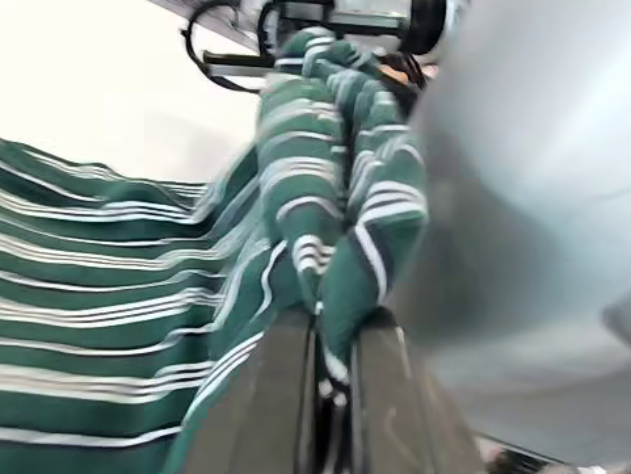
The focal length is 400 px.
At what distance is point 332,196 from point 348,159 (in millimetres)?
21

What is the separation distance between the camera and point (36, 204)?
0.232m

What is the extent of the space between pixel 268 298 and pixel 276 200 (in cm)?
3.0

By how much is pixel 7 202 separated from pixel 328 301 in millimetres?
226

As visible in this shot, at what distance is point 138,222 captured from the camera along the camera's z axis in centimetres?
24.3

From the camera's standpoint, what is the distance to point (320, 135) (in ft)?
0.390

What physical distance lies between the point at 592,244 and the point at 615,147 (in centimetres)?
3.2

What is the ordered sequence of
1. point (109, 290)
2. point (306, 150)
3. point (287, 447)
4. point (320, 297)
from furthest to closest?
point (109, 290), point (306, 150), point (320, 297), point (287, 447)

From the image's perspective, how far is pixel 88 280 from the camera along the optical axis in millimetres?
199

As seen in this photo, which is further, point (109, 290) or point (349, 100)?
point (109, 290)

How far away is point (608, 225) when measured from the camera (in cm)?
12.6

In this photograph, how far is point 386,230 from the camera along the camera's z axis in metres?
0.076

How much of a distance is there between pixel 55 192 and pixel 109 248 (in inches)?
2.18

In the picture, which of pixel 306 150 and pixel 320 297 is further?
pixel 306 150

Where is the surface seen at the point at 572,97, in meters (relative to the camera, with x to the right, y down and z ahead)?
(0.079, -0.042, 0.124)

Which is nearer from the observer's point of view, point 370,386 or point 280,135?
point 370,386

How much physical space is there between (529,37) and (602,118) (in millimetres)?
42

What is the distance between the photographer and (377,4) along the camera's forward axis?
1.208ft

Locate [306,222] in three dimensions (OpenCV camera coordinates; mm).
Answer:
(-2, -3, 91)

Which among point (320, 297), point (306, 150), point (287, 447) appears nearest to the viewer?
point (287, 447)

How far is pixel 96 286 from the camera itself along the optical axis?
0.650ft

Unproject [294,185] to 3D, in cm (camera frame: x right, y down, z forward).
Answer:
(-0.5, -1.3, 10.2)

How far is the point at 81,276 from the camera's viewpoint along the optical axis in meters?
0.200
